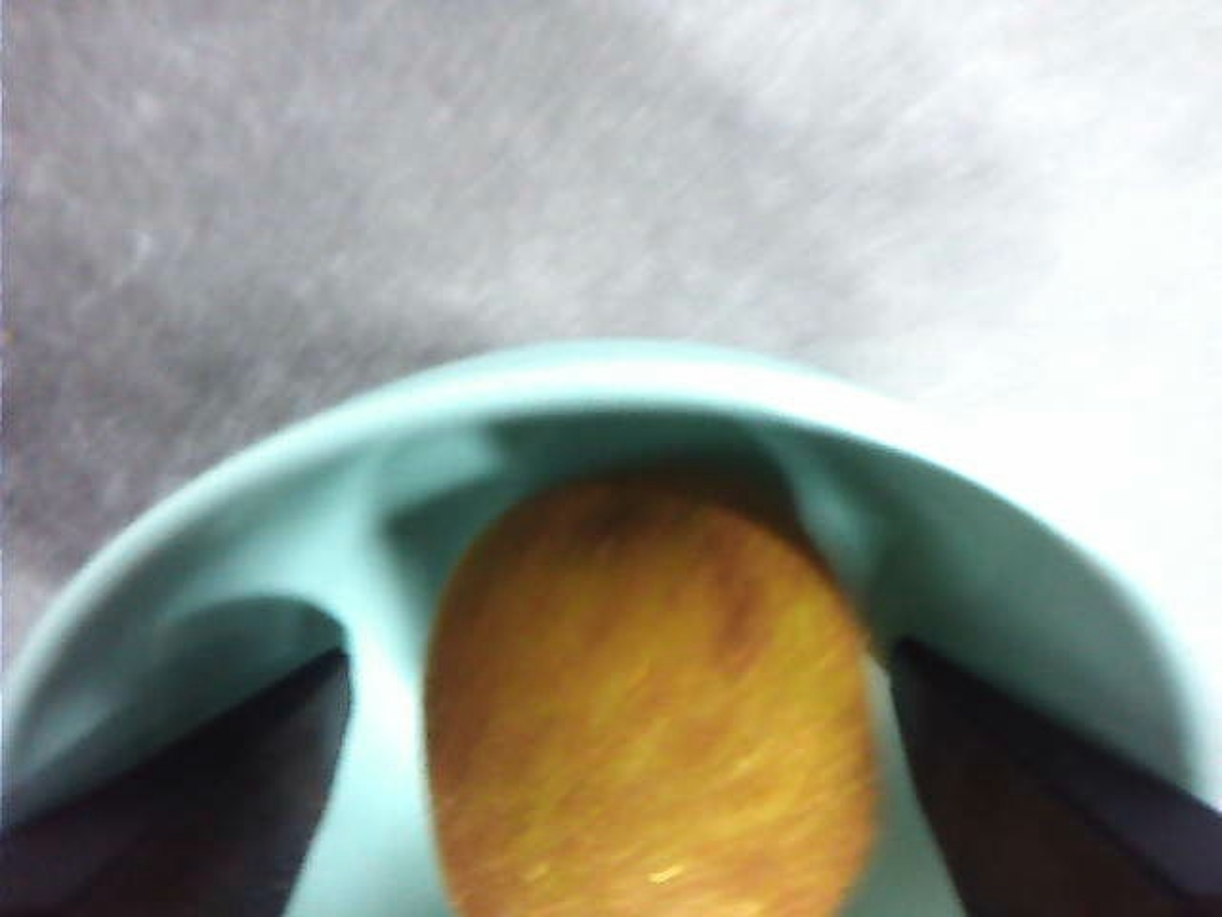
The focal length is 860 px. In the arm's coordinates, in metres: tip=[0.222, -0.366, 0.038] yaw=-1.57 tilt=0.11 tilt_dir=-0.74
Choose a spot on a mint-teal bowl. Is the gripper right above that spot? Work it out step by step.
Mint-teal bowl: pixel (575, 392)
Going straight down, the gripper lands at: (632, 667)
Offset right in the image ≈ -0.008 m
Offset up in the image ≈ 0.048 m
Image right, in the arm's axes = (cos(yaw), sin(yaw)) = (cos(-1.57), sin(-1.57)) = (0.001, -1.000)
Image up, in the arm's axes = (-sin(yaw), cos(yaw)) = (1.000, 0.001)
Move = offset right × image right + offset up × image up = -0.008 × (0.001, -1.000) + 0.048 × (1.000, 0.001) = (0.048, 0.008) m
Goal = tip + move = (0.222, -0.366) + (0.048, 0.008) = (0.270, -0.358) m
Distance to move = √(0.048² + 0.008²) = 0.049 m
Lined up (within 0.02 m)? 0.049 ≥ 0.02, so no
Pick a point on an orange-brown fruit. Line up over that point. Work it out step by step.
Orange-brown fruit: pixel (650, 709)
Going straight down, the gripper lands at: (632, 667)
Offset right in the image ≈ -0.001 m
Offset up in the image ≈ 0.012 m, ignoring height (the point only appears below the landing spot because of the viewpoint)
Image right, in the arm's axes = (cos(yaw), sin(yaw)) = (cos(-1.57), sin(-1.57)) = (0.001, -1.000)
Image up, in the arm's axes = (-sin(yaw), cos(yaw)) = (1.000, 0.001)
Move = offset right × image right + offset up × image up = -0.001 × (0.001, -1.000) + 0.012 × (1.000, 0.001) = (0.012, 0.001) m
Goal = tip + move = (0.222, -0.366) + (0.012, 0.001) = (0.234, -0.365) m
Distance to move = √(0.012² + 0.001²) = 0.012 m
Lined up before moving (within 0.02 m)? 0.012 < 0.02, so yes
